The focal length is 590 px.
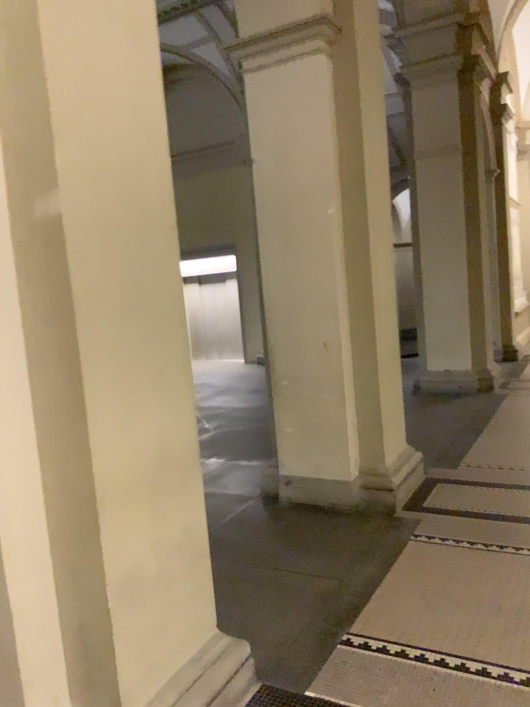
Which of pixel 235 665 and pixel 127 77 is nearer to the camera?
pixel 127 77

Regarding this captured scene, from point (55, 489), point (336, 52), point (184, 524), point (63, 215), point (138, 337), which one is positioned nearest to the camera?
point (63, 215)

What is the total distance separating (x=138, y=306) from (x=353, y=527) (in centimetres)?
245

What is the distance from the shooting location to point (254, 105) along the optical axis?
13.2ft

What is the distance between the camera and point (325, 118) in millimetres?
3826

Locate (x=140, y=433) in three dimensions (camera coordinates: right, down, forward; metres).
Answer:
(-0.41, 0.27, 1.95)

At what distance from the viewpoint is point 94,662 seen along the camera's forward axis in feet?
6.00

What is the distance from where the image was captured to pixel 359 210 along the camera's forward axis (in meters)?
4.02

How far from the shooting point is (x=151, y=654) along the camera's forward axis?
1.95m

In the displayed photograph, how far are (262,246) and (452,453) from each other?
237 cm

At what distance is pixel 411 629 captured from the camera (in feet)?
8.48

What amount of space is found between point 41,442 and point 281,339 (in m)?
2.47

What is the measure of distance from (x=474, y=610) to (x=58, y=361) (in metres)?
2.15

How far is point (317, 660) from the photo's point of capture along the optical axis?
8.03ft

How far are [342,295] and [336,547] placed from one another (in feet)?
5.27

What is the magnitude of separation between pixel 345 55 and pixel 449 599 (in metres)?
3.27

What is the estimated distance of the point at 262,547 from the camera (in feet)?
11.9

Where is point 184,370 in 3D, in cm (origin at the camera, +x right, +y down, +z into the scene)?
(-29, 7, 216)

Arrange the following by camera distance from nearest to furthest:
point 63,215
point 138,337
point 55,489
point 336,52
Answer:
point 63,215, point 55,489, point 138,337, point 336,52

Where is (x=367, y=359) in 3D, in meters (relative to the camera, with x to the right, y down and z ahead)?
(0.72, 0.05, 4.22)

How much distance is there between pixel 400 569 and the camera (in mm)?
3148

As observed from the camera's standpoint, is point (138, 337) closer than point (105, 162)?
No

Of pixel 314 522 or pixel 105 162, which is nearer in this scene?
pixel 105 162
